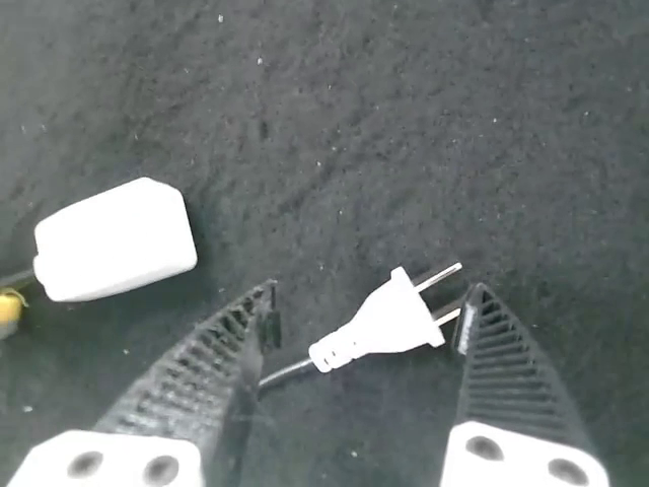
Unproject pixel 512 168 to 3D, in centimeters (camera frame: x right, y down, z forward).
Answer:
(6.2, -2.2, 14.7)

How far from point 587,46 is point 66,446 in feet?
0.57

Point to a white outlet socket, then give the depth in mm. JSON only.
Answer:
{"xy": [115, 240], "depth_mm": 153}

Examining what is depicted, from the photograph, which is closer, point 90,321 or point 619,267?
point 619,267

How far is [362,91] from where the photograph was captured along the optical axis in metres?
0.16

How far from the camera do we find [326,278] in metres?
0.15

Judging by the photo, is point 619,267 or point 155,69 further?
point 155,69

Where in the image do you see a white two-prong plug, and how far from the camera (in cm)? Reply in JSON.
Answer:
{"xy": [385, 314], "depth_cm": 13.8}

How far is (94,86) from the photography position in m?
0.18

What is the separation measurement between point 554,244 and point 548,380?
0.06 meters

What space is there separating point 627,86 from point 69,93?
0.20 m

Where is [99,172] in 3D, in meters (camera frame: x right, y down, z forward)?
(-0.083, -0.024, 0.175)

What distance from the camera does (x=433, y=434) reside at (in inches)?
5.47

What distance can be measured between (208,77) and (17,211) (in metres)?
0.09

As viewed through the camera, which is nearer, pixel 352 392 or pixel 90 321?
pixel 352 392

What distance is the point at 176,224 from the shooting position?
15.6 cm

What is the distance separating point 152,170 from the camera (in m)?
0.17

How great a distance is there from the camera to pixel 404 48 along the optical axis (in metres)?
0.16

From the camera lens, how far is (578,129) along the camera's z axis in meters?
0.14
